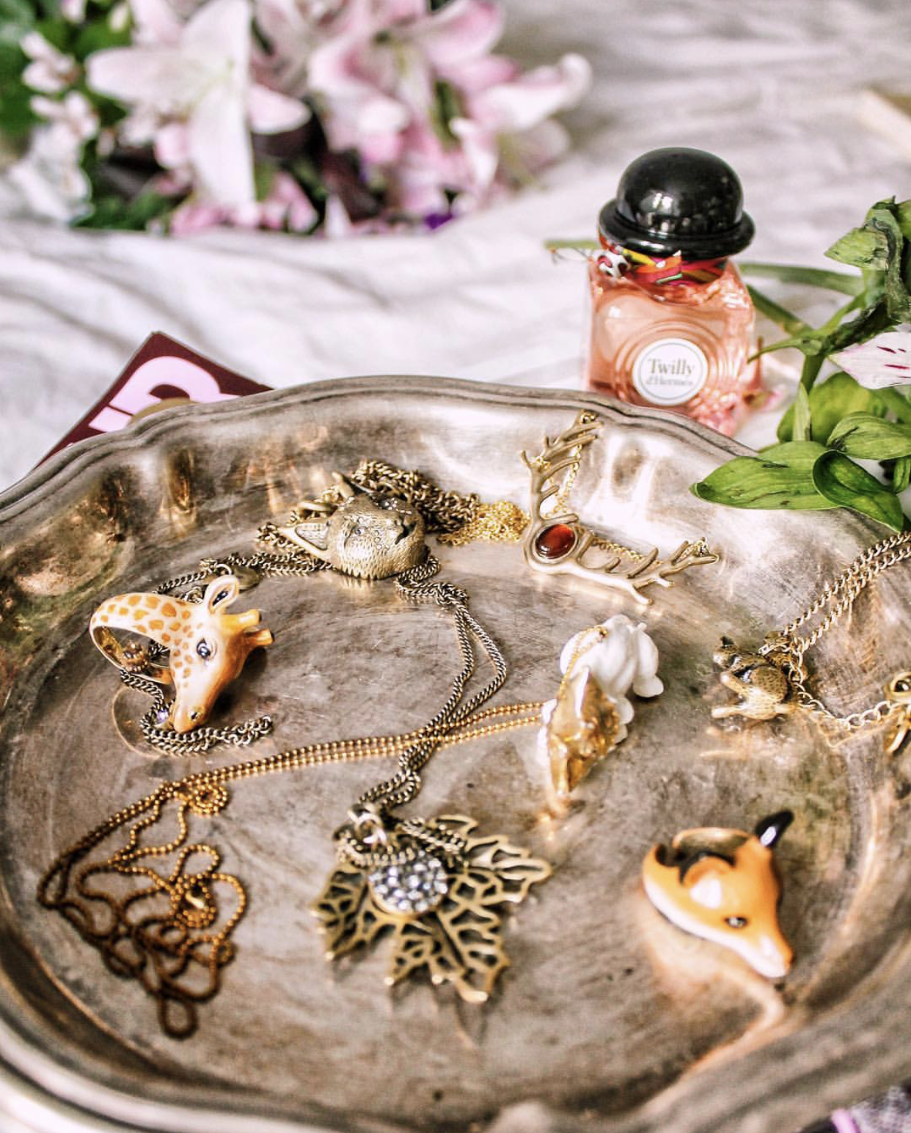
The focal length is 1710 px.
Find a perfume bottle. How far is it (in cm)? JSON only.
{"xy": [673, 291], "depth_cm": 51.1}
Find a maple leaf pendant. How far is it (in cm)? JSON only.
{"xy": [433, 906], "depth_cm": 39.8}
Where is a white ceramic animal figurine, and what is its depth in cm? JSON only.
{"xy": [595, 698], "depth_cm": 41.9}
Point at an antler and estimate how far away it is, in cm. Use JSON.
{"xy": [574, 538], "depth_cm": 48.5}
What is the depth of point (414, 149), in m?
0.648
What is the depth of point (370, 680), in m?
0.457
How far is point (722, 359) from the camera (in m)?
0.525
